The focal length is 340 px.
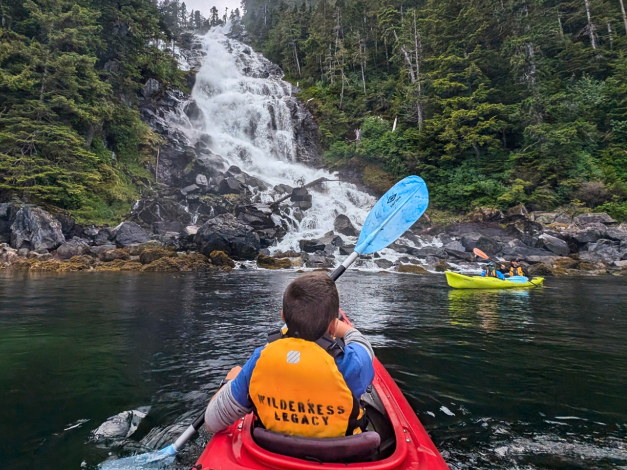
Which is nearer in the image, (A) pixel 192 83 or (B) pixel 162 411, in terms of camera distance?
(B) pixel 162 411

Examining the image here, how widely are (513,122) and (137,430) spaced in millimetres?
26216

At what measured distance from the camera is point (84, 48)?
19662 mm

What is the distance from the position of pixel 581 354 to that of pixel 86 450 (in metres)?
5.61

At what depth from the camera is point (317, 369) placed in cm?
138

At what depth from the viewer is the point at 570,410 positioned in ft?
9.93

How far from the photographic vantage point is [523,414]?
9.68ft

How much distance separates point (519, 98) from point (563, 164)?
19.5 feet

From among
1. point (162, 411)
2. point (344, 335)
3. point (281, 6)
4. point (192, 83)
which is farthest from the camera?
point (281, 6)

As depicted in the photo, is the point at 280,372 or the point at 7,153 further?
the point at 7,153

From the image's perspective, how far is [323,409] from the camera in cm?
141

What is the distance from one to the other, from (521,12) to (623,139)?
11.3 m

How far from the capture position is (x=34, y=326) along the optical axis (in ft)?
17.8

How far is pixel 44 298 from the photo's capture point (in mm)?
7568

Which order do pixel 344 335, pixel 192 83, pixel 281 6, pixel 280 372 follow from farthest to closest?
pixel 281 6, pixel 192 83, pixel 344 335, pixel 280 372

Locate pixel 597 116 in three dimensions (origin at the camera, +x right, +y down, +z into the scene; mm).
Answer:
(16990, -7097, 20774)

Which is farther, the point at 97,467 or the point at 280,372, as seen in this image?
the point at 97,467

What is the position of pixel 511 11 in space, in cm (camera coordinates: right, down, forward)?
(1367, -1550, 2375)

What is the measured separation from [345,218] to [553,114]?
1435 cm

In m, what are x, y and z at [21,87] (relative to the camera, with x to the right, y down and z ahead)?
(-14.80, -7.50, 16.33)

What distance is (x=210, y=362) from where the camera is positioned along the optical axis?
161 inches

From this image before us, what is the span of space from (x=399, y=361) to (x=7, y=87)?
2261 cm

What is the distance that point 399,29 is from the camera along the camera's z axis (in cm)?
3015
